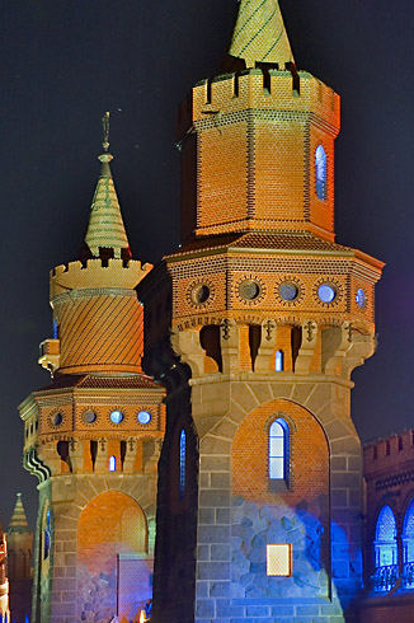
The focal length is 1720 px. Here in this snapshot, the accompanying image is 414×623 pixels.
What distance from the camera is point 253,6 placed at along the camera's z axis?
49.9 meters

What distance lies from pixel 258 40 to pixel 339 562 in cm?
1508

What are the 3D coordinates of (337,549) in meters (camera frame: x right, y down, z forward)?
(3.43, 6.27, 45.29)

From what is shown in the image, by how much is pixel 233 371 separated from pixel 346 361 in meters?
3.30

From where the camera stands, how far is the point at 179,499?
156ft

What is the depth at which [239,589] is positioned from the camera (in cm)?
4407

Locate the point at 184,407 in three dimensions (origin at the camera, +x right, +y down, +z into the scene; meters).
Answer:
(-0.61, 2.63, 47.18)

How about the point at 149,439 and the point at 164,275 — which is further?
the point at 149,439

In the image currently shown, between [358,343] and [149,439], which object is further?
[149,439]

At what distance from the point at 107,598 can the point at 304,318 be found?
19.4 meters

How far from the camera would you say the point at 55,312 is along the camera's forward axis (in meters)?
66.8

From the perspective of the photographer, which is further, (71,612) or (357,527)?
(71,612)

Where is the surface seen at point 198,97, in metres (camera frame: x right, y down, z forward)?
(-0.23, -6.04, 48.48)

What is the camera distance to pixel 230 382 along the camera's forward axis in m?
45.4

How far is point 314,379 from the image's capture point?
4591 centimetres

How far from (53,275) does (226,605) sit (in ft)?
82.6

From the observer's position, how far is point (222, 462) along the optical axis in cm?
4489

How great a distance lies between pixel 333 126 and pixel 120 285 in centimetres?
1782

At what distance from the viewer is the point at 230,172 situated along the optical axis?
156 feet

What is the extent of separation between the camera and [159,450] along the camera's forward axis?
61.8 metres

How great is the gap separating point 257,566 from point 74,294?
23178mm
